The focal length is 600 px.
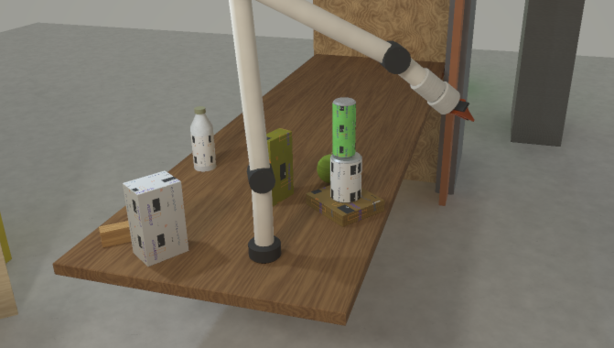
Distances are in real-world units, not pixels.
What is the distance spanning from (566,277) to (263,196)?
5.013ft

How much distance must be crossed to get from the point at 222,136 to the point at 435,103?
910mm

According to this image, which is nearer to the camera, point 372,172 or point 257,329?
point 372,172

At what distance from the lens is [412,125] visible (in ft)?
6.556

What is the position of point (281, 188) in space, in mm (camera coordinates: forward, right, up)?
(1505, -63, -35)

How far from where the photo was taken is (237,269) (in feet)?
4.096

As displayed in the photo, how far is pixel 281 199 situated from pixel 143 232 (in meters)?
0.393

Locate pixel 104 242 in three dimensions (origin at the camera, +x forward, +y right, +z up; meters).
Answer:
(1.334, -0.438, -0.148)

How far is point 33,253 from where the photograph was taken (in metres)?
2.488

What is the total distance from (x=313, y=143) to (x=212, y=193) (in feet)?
1.400

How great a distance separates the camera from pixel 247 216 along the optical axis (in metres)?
1.452

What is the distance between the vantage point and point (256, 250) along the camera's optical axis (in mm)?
1253

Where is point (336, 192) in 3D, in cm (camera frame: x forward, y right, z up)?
(143.1, 6.9, -4.4)

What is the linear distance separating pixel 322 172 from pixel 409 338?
0.725 meters

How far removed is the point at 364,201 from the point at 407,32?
59.73 inches

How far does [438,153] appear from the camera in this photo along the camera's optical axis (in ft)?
9.243

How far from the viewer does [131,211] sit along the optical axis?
1.250 meters

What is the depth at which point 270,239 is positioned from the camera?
4.136 feet

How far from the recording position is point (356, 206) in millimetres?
1422
